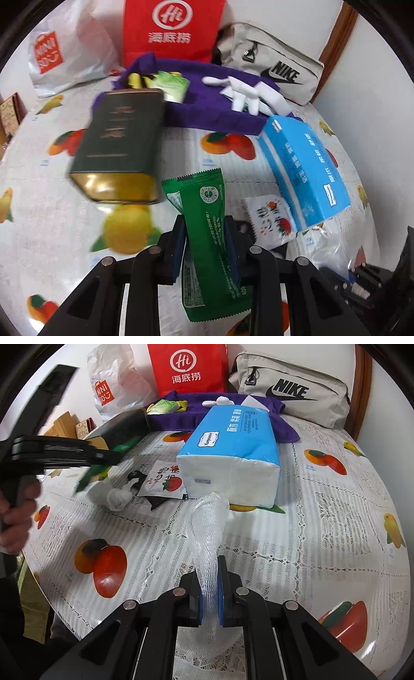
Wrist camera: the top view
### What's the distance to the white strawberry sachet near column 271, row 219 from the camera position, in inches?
Seen from the camera, the white strawberry sachet near column 271, row 219 lies at a depth of 6.6 in.

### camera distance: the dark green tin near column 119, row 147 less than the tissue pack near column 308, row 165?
Yes

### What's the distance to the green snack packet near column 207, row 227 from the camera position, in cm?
Along the camera's viewing axis, the green snack packet near column 207, row 227 is 10.7 cm out.

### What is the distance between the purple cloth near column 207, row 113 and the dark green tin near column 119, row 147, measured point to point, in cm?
The 3D distance between the purple cloth near column 207, row 113 and the dark green tin near column 119, row 147 comes to 13.4 cm.

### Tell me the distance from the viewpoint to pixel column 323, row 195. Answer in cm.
From the lens, pixel column 323, row 195 is about 13.8 cm away.

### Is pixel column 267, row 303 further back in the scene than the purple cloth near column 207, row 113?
No

